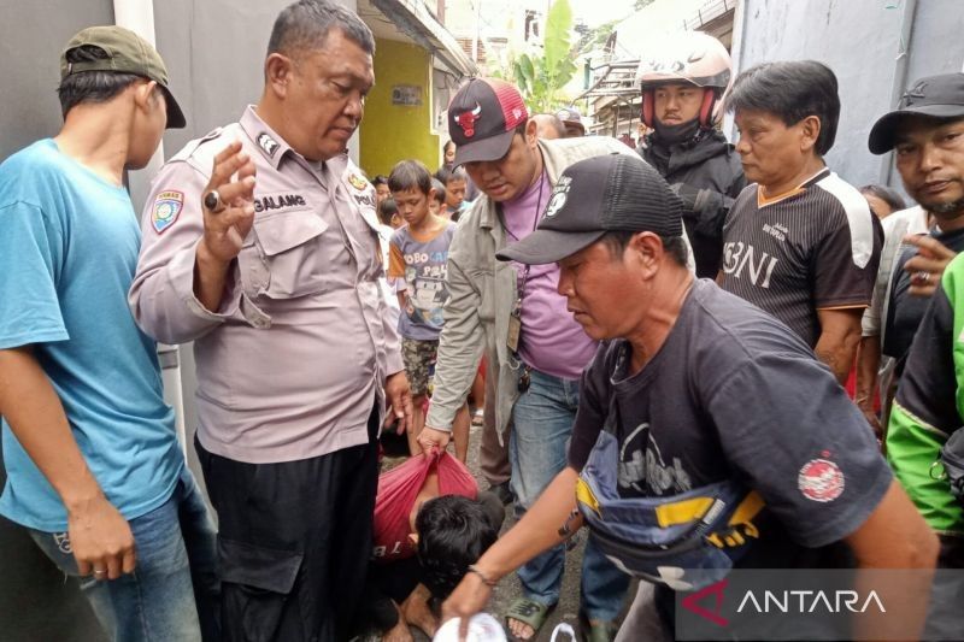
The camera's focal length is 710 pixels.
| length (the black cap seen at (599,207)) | 28 centimeters |
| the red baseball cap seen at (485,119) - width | 17 centimeters |
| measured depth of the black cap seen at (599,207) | 104 centimeters |
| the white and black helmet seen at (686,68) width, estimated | 29 centimeters |
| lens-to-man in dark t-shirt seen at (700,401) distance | 100 centimeters |
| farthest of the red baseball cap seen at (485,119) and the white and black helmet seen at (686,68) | the white and black helmet |
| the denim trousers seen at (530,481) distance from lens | 187 centimeters |
